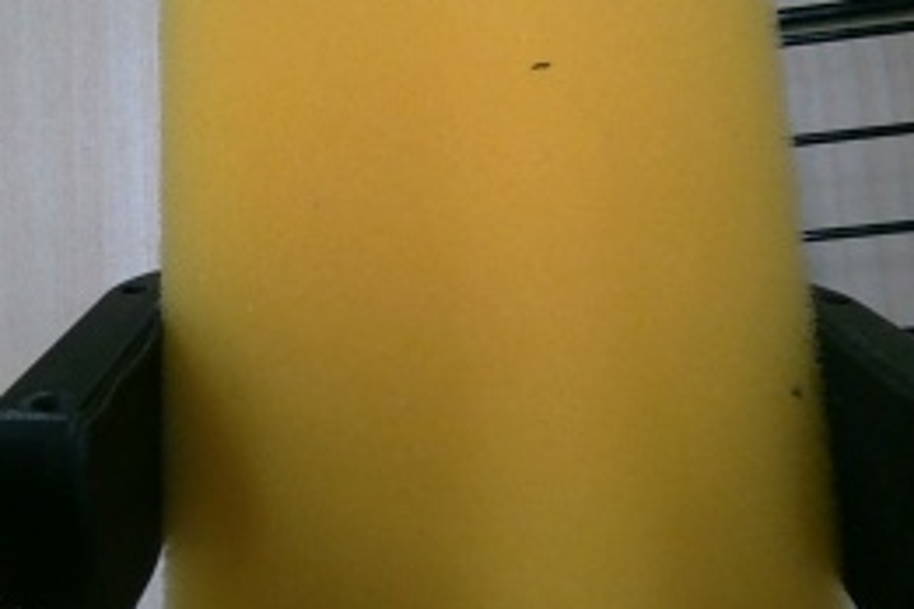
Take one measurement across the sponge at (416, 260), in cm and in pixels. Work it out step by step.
Physical size ~ 6.4 cm
Opposite edges: (164, 264), (795, 256)
Size in pixels = sqrt((795 - 164)**2 + (264 - 256)**2) = 631 px
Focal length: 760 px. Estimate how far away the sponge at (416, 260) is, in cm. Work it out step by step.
Depth = focal length * physical size / size in pixels = 760 * 6.4 / 631 = 7.7 cm
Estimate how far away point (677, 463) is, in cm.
7.3
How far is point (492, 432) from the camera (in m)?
0.074
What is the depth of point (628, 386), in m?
0.074
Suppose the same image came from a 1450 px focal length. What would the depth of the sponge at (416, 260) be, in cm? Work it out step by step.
Depth = focal length * physical size / size in pixels = 1450 * 6.4 / 631 = 14.7 cm
